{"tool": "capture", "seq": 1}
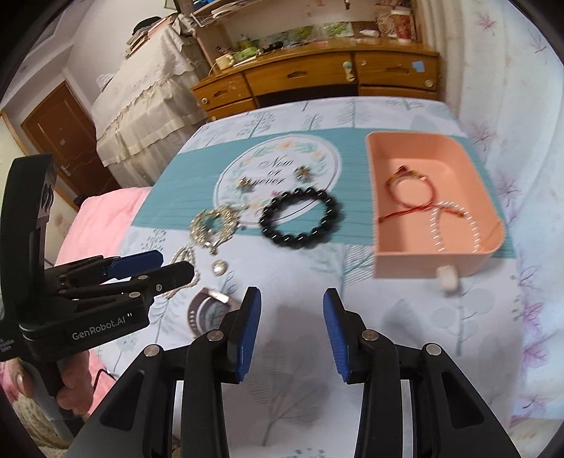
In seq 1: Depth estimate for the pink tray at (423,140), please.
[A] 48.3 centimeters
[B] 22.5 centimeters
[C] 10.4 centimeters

B

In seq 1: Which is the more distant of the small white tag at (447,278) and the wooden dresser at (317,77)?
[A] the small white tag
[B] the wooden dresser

B

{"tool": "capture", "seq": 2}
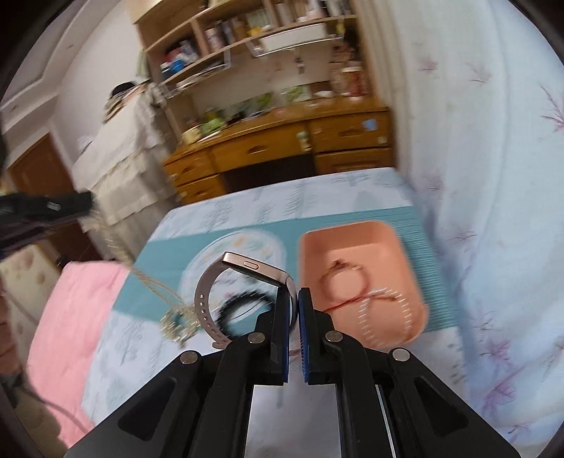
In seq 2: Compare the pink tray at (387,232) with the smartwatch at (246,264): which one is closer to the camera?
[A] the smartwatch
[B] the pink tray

A

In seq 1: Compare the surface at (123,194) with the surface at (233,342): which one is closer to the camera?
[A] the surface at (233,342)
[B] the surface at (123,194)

A

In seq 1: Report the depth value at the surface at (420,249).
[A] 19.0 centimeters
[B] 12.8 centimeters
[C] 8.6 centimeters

A

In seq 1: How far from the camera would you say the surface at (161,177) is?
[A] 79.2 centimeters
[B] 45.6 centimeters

B

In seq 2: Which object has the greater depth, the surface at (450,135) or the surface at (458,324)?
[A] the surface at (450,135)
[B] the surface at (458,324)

A

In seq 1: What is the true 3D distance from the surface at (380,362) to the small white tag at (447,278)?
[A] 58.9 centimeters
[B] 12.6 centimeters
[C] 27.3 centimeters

B

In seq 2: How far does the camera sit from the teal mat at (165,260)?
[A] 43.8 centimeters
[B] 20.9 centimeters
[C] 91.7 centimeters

A

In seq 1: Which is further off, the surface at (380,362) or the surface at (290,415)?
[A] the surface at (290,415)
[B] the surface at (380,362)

A

